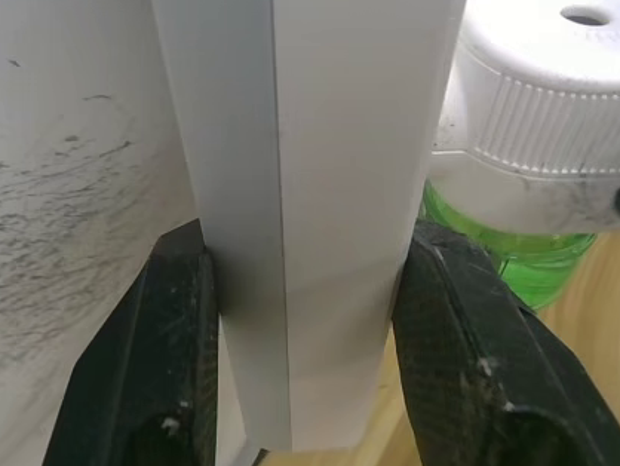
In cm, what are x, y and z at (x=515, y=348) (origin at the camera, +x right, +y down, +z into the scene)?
(2.2, 1.2, 6.6)

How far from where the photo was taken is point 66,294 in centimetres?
18.4

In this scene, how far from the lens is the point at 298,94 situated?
60 millimetres

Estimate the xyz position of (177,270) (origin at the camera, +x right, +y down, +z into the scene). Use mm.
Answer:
(-17, 5, 75)

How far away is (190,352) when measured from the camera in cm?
6.4

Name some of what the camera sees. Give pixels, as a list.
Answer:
- green liquid bottle [521, 253]

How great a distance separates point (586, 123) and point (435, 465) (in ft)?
0.17

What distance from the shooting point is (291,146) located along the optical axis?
65 millimetres

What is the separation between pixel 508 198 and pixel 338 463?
278mm

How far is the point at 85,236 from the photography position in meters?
0.18

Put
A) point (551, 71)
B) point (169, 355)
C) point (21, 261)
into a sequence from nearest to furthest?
point (169, 355) → point (551, 71) → point (21, 261)

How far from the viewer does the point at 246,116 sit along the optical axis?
6.2 centimetres

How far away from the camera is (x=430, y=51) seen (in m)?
0.06

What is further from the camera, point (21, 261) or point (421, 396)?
point (21, 261)

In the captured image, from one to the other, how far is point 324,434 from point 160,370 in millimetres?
65

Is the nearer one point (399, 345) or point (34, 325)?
point (399, 345)

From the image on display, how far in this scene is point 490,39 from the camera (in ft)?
0.30
